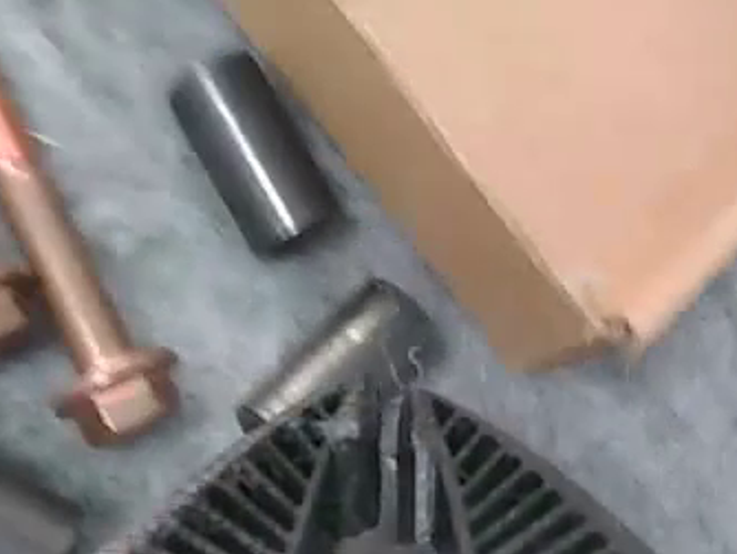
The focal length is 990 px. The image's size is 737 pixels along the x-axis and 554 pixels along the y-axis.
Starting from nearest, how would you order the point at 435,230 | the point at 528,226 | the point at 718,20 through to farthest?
the point at 435,230, the point at 528,226, the point at 718,20

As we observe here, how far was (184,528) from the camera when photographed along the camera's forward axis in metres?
0.100

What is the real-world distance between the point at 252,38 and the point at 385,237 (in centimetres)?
4.6

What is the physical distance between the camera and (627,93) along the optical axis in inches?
8.74

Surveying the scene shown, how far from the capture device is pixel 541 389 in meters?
0.196

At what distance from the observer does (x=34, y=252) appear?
16.7cm

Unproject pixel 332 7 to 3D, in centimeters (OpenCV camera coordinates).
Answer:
(-0.6, -4.3, 15.7)

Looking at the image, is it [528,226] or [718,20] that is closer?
[528,226]

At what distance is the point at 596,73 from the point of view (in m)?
0.221

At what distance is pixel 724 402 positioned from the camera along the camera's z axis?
0.206m

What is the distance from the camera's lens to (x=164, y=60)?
0.194m

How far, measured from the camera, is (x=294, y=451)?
117 mm

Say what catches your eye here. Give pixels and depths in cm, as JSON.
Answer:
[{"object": "dark sleeve", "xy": [327, 356], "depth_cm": 17.0}]

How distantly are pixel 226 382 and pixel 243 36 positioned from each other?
7.0 cm

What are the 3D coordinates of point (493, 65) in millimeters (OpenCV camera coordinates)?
(27, -46, 214)

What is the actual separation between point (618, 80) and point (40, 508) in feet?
0.487

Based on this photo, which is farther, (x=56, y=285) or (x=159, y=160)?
(x=159, y=160)

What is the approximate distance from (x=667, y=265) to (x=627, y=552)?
0.286 feet
